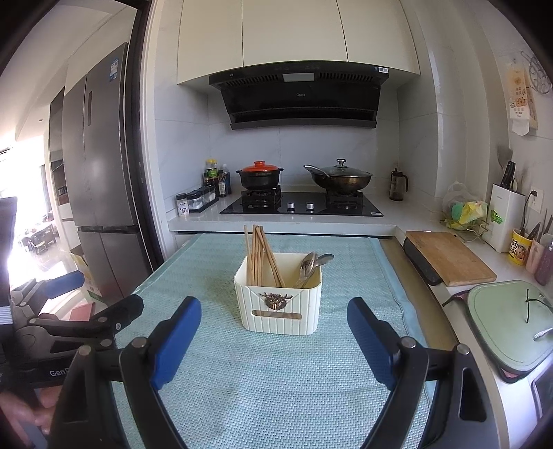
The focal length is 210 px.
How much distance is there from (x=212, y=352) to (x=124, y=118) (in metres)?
1.001

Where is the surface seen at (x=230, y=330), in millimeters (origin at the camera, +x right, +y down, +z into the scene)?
(-92, 198, 423)

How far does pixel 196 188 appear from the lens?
119.3 centimetres

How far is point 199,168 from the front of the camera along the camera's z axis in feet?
3.980

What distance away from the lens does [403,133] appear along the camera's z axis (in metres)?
0.993

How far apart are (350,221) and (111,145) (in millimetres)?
1193

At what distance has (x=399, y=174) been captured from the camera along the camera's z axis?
1.039m

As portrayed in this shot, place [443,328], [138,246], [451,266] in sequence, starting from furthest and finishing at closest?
[138,246]
[451,266]
[443,328]

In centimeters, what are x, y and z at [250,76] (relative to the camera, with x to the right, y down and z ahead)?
(-10.8, -78.0, 79.3)

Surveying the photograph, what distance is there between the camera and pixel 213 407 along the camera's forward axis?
25.0 centimetres

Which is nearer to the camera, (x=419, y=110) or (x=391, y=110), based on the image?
(x=419, y=110)

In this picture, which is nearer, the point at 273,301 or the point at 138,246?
the point at 273,301

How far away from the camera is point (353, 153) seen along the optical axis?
3.861 ft

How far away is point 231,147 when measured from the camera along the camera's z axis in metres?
1.296

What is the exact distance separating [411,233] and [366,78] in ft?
2.550

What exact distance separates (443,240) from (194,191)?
1.130 meters

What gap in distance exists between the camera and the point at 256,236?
480 millimetres
